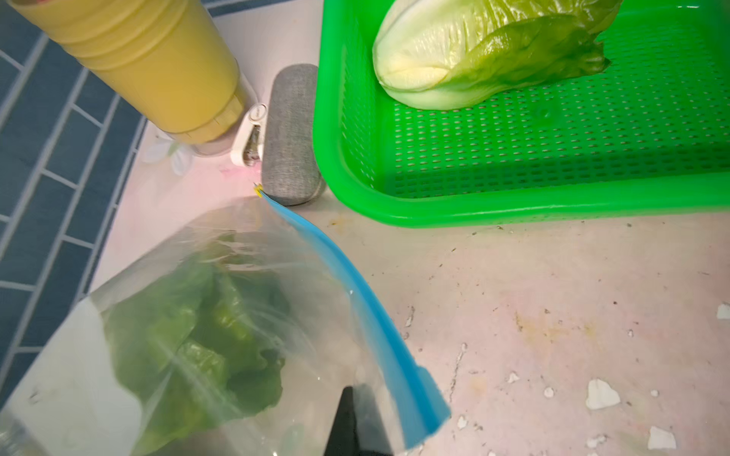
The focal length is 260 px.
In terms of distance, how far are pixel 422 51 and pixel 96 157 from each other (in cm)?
44.6

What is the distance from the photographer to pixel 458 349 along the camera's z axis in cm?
19.9

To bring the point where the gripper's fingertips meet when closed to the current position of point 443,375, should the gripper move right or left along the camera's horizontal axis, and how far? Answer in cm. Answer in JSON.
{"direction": "right", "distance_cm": 6.6}

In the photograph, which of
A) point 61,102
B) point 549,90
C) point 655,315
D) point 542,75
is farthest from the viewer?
point 61,102

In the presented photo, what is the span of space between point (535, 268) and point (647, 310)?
0.074 m

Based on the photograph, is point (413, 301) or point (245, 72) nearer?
point (413, 301)

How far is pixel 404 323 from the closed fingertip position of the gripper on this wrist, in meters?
0.123

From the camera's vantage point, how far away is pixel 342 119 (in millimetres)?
174

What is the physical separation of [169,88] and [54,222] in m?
0.273

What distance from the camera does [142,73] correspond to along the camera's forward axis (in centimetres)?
20.5

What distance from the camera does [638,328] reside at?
183mm

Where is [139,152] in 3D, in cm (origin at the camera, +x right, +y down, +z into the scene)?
(-28.5, -11.3, 33.5)

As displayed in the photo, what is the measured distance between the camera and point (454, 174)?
0.236m

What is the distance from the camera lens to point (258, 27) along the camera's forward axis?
1.188 ft

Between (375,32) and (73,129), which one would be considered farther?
(73,129)

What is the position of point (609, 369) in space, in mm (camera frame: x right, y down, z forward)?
(178, 82, 179)

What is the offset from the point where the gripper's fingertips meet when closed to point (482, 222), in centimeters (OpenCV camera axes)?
(7.0, -6.2, 4.8)

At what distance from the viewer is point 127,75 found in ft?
0.663

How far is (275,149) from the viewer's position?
0.248 meters

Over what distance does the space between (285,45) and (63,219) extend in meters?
0.362

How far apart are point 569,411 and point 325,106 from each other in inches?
10.14

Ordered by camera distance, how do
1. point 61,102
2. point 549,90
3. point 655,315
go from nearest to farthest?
point 655,315 → point 549,90 → point 61,102

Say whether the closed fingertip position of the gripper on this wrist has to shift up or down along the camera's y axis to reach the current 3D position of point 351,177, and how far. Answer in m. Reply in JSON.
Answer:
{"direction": "up", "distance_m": 0.088}

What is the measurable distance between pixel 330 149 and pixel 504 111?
0.190 m

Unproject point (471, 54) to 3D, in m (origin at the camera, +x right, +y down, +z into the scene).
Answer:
(0.087, -0.134, 0.192)

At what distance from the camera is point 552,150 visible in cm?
22.6

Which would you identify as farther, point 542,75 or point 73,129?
point 73,129
